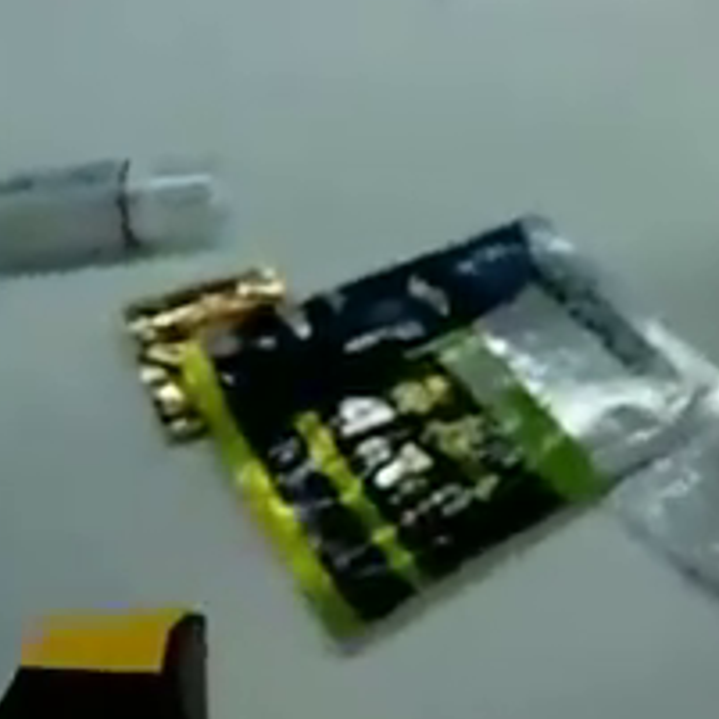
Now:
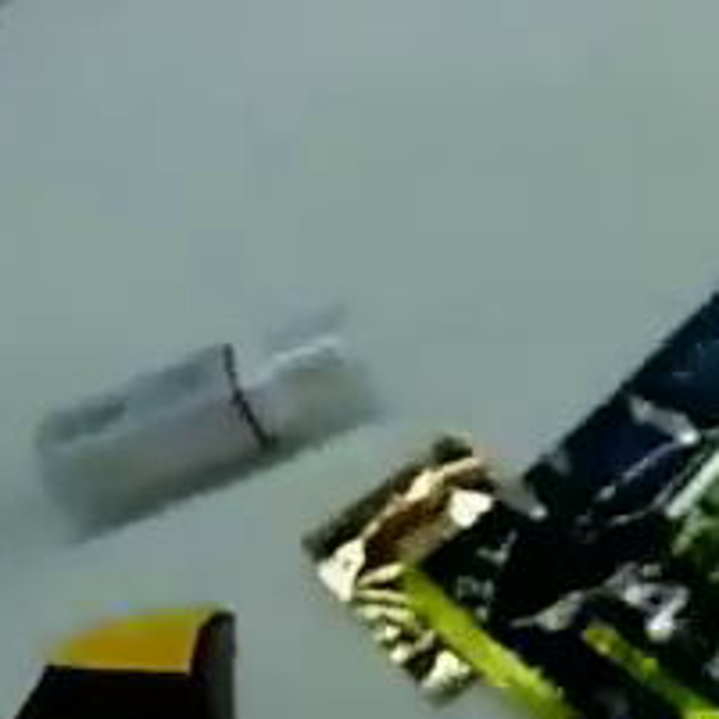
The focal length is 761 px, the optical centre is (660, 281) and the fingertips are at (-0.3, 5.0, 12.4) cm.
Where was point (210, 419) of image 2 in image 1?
[95, 211]
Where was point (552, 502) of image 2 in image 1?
[317, 327]
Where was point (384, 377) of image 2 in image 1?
[236, 222]
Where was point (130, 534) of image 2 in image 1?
[8, 284]
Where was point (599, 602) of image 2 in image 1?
[318, 406]
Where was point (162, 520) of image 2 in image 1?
[35, 279]
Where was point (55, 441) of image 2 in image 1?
out of view
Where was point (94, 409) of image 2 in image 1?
[10, 182]
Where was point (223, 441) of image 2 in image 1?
[99, 232]
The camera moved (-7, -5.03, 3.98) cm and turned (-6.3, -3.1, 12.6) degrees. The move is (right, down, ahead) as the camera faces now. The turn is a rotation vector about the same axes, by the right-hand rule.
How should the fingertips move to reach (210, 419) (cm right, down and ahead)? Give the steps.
Match in image 1: (95, 211)
Lens distortion: large, but it has little effect on this depth
With the camera's turn undone = (95, 211) rotated by (6.3, 3.1, -12.6) degrees = (142, 248)
Shift in y = 248 − 419 = -171 px
Pixels from centre = 248 − 281 = -33 px
Depth = (focal length × move down − pixels from centre × move ahead) ÷ shift = (761 × (-5.03) − (-33) × 3.98) ÷ (-171) = (-3827.83 − (-131.34)) ÷ (-171) = -3696.49 ÷ (-171) = 21.6 cm
Right of the camera ≈ -14.8 cm
Down from the camera ≈ 4.5 cm
From the fingertips = (right, down, depth) − fingertips = (-14.8, 4.5, 21.6) − (-0.3, 5.0, 12.4) = (-14.5, -0.5, 9.2) cm
Would the fingertips close on that exact spot? no
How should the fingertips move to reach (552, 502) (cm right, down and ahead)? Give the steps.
Match in image 1: (317, 327)
Lens distortion: large, but it has little effect on this depth
With the camera's turn undone = (317, 327) rotated by (6.3, 3.1, -12.6) degrees = (376, 311)
Shift in y = 311 − 502 = -191 px
Pixels from centre = 311 − 281 = 30 px
Depth = (focal length × move down − pixels from centre × move ahead) ÷ shift = (761 × (-5.03) − 30 × 3.98) ÷ (-191) = (-3827.83 − 119.4) ÷ (-191) = -3947.23 ÷ (-191) = 20.7 cm
Right of the camera ≈ -3.0 cm
Down from the camera ≈ 6.3 cm
From the fingertips = (right, down, depth) − fingertips = (-3.0, 6.3, 20.7) − (-0.3, 5.0, 12.4) = (-2.7, 1.3, 8.3) cm
Would the fingertips close on that exact spot? no
